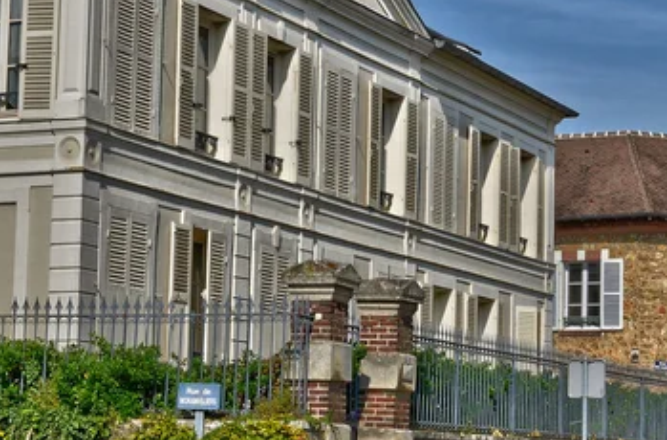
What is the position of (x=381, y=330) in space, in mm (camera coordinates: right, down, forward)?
(494, 1136, 19183)

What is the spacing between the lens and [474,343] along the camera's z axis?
71.1 feet

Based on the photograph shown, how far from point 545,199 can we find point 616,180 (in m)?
11.1

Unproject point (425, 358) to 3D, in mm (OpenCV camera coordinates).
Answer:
(1000, 1511, 20224)

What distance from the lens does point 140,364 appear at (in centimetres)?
1817

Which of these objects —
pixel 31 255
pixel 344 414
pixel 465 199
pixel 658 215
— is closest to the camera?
pixel 344 414

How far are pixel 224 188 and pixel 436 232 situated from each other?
24.4 feet

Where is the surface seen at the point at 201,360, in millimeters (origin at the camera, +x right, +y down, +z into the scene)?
(-1304, 1390, 18446)

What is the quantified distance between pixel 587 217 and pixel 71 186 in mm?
26151

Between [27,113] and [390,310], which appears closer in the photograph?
[390,310]

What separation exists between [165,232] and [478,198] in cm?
1137

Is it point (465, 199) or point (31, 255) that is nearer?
point (31, 255)

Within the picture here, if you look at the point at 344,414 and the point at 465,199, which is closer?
the point at 344,414

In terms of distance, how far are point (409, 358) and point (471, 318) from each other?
15.9 m

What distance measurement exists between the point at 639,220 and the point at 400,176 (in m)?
16.3

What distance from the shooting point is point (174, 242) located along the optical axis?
2543cm

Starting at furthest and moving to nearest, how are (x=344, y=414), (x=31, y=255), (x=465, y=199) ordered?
(x=465, y=199) > (x=31, y=255) > (x=344, y=414)

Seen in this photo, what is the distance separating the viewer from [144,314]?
18172mm

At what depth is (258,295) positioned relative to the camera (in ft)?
90.4

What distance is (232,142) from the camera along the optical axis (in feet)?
88.1

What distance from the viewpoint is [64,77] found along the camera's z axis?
2357cm

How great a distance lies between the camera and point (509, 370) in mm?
22630

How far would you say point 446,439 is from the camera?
20494mm
